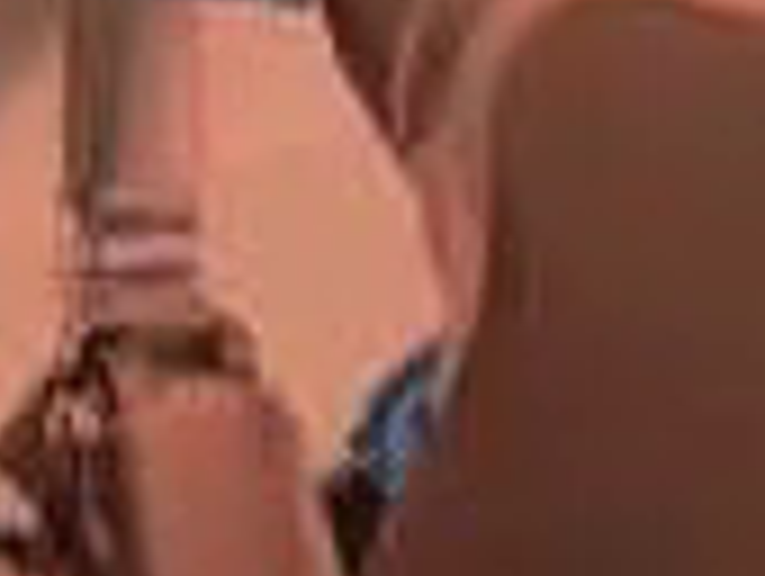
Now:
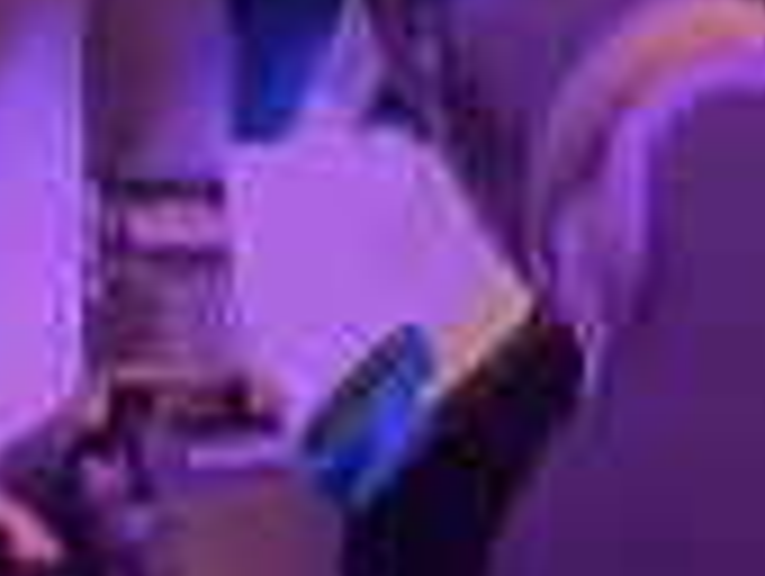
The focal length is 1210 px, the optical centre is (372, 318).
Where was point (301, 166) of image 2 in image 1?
hidden
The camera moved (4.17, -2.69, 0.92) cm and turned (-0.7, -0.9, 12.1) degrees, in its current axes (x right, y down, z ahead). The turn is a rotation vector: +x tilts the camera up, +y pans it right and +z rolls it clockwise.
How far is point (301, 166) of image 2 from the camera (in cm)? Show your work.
Same point in image 1: hidden, so can't triangulate
Estimated depth ≈ 21.9 cm
